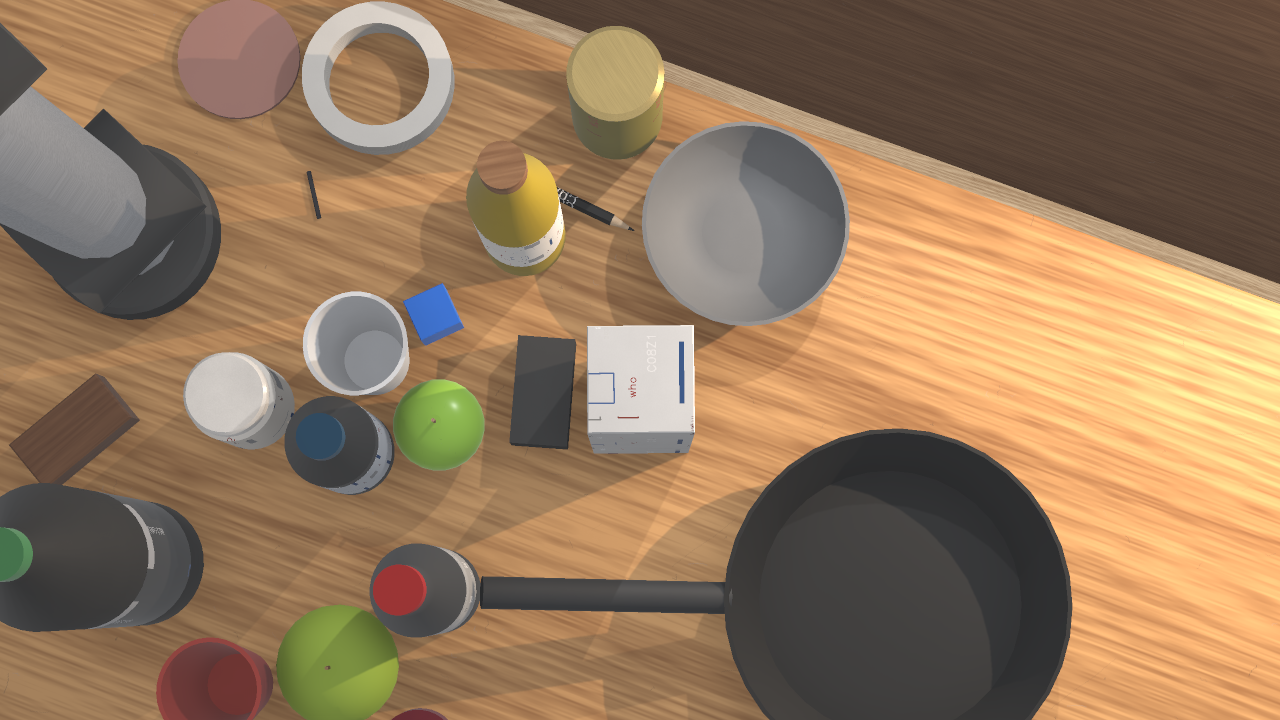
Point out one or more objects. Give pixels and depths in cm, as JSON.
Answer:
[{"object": "pan", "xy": [872, 587], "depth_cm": 135.9}, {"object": "coaster", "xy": [239, 59], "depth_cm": 140.6}]

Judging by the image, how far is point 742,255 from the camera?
1388mm

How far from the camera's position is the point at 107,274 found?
1275 millimetres

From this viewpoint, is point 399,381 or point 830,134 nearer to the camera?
point 399,381

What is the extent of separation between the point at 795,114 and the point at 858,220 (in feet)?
3.127

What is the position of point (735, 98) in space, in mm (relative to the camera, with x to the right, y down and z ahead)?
(116, -318, 2330)

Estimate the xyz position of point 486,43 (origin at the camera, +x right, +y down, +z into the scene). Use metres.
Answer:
(-0.113, -0.233, 1.412)

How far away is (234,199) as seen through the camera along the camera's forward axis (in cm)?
139.8

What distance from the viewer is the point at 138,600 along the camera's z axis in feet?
4.001

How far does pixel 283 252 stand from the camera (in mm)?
1393

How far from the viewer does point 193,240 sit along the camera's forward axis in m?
1.358

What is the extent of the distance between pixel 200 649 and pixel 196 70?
1.393 feet

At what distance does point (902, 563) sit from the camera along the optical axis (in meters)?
1.361

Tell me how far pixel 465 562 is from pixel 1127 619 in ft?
1.544

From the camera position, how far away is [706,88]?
2332 millimetres

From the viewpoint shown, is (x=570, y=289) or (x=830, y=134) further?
(x=830, y=134)

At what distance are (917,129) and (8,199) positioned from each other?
4.633ft

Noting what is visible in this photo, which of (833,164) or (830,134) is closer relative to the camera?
(833,164)
